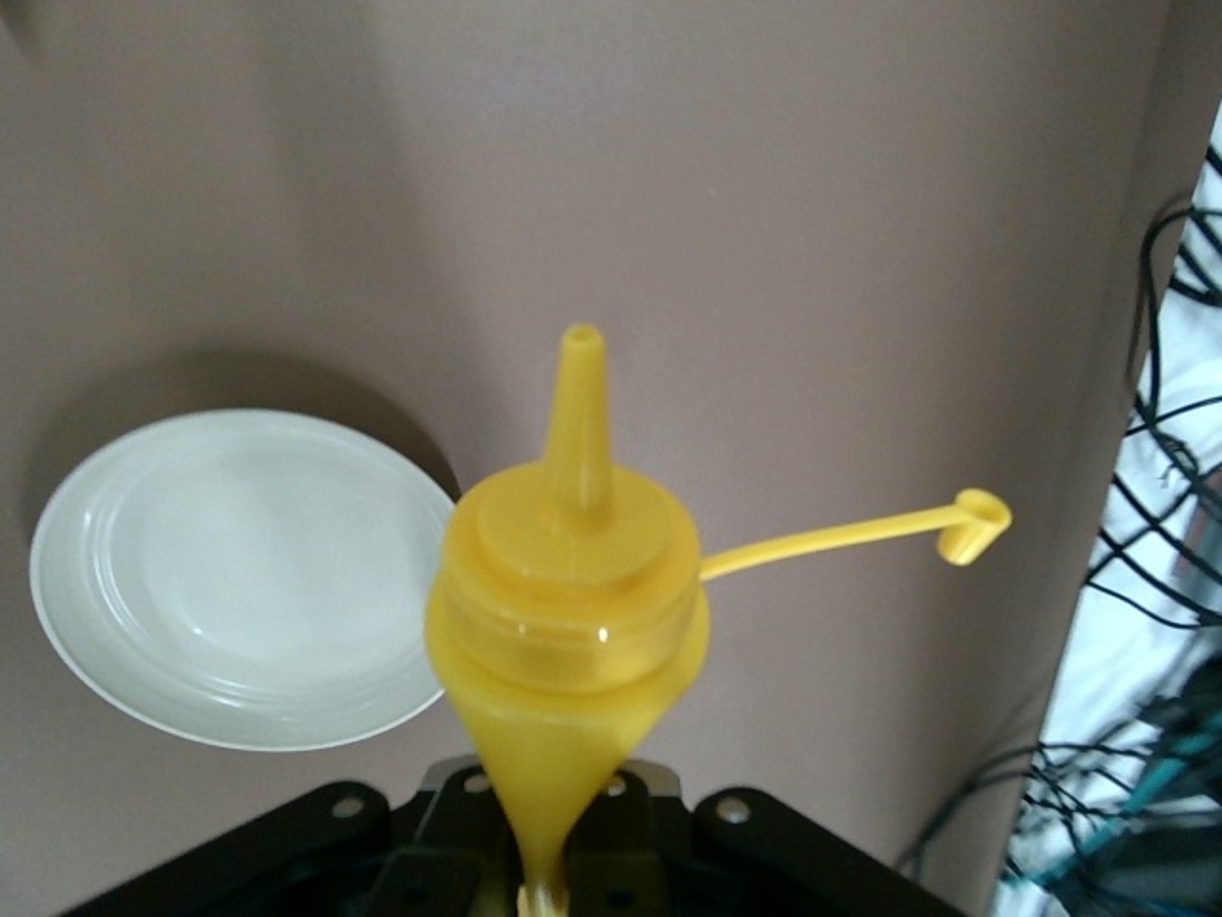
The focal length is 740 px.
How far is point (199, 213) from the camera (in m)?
0.283
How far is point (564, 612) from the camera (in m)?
0.099
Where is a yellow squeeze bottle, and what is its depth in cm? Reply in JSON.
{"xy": [566, 621], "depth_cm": 9.8}
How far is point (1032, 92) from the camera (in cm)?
32.3
